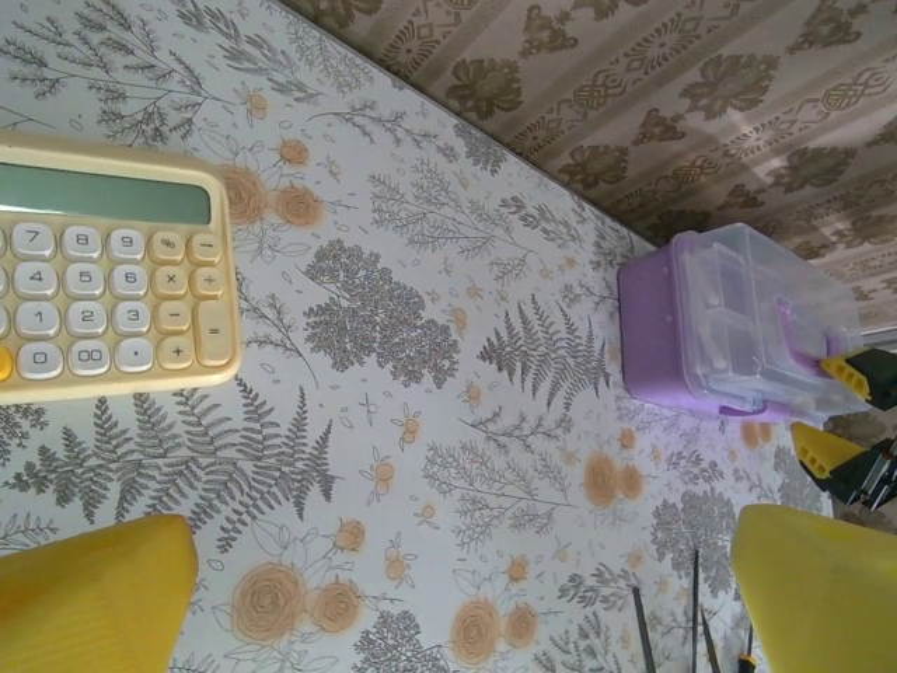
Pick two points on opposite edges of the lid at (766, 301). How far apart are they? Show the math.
Physical size ≈ 15.9 cm
Opposite edges: (759, 233), (777, 404)
Size in pixels = sqrt((777 - 759)^2 + (404 - 233)^2) = 172 px
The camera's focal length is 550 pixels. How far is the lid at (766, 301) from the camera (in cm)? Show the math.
Depth = focal length * physical size / size in pixels = 550 * 15.9 / 172 = 50.8 cm
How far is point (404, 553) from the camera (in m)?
0.35
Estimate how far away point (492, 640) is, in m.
0.37
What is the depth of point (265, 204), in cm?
34.5
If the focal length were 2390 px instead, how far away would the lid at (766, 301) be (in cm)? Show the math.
Depth = focal length * physical size / size in pixels = 2390 * 15.9 / 172 = 220.9 cm
